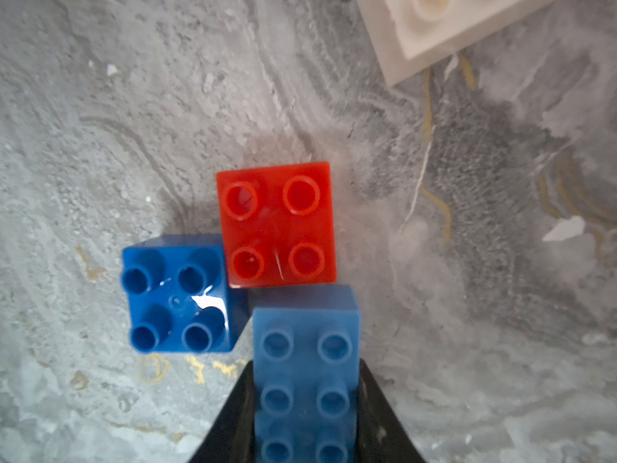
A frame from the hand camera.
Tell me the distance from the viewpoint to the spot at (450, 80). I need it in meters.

0.080 meters.

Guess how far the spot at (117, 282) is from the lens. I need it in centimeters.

I'd estimate 9.8 centimeters.

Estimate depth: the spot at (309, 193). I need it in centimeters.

Looks like 6.8 centimeters.

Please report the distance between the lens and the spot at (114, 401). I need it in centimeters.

Estimated at 10.6 centimeters.

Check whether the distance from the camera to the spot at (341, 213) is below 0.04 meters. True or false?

false

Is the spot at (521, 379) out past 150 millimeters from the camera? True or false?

false

